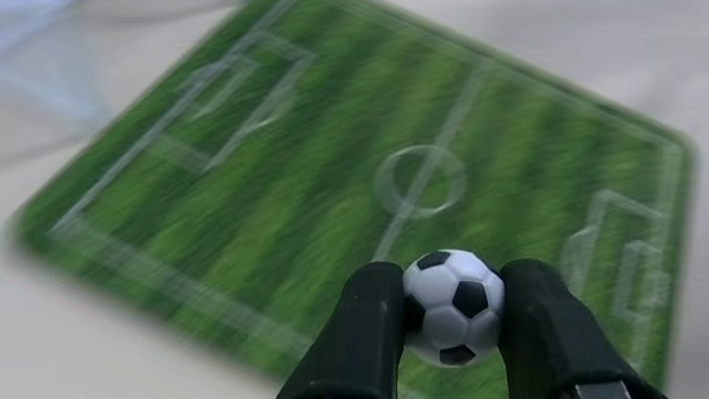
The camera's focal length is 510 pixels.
The range from the camera to the soccer ball is 85 millimetres.
The soccer ball is roughly 17 millimetres across.
